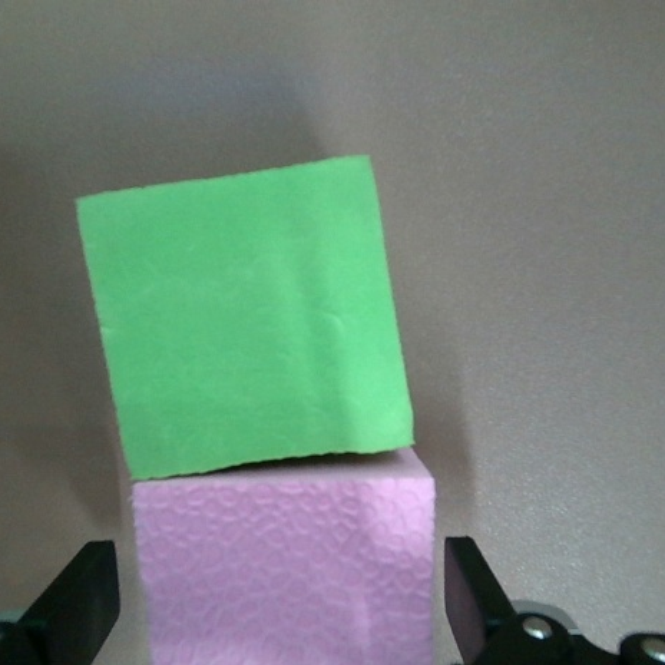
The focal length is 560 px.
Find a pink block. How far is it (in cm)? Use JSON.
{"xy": [288, 566], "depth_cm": 10.8}
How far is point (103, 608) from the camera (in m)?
0.14
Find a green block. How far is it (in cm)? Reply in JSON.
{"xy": [245, 317], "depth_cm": 11.0}
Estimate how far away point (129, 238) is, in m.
0.11
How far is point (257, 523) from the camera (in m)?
0.11
